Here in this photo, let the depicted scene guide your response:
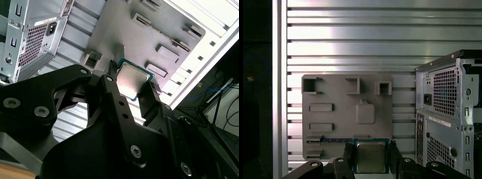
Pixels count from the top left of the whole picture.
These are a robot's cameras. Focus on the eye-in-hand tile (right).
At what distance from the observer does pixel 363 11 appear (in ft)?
1.193

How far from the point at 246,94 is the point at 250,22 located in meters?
0.575

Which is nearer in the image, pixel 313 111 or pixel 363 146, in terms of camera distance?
pixel 363 146

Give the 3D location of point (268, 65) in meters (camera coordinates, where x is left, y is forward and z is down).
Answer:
(0.767, 1.191, -0.211)

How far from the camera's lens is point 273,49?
362 mm

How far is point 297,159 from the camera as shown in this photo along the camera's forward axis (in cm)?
36.4

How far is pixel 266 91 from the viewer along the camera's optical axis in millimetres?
1192

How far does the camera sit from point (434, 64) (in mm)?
267

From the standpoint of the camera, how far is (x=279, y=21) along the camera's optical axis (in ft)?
1.197

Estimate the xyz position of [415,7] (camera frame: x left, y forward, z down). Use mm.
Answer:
(-132, 364, -210)

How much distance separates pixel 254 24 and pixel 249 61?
29.8 cm

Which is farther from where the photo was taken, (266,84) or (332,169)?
(266,84)

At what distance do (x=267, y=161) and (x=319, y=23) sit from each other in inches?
51.30

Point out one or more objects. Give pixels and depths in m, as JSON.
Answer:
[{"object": "cpu", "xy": [371, 156], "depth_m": 0.147}, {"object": "grey fixture plate", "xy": [347, 111], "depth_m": 0.358}]

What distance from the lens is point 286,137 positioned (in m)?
0.365

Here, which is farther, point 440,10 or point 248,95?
point 248,95

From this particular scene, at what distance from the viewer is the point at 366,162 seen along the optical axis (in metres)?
0.148

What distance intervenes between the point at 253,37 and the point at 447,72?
1439 mm
